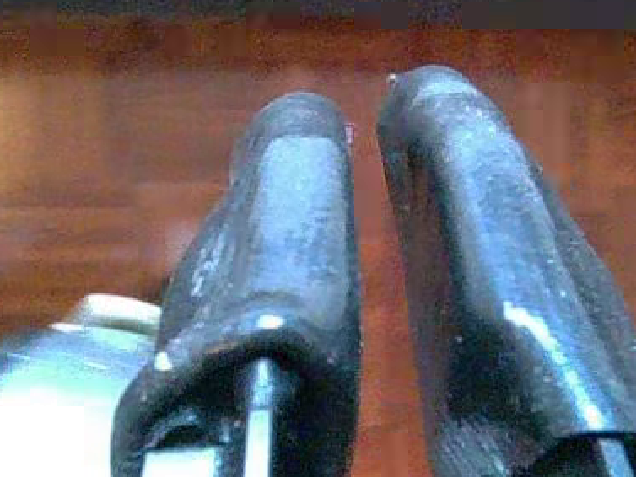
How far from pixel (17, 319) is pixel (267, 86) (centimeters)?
34.5
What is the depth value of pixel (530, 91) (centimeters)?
75.5
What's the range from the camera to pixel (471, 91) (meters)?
0.080
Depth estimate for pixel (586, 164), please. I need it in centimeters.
77.6
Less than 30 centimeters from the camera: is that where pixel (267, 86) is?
no
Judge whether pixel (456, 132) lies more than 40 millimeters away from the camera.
yes
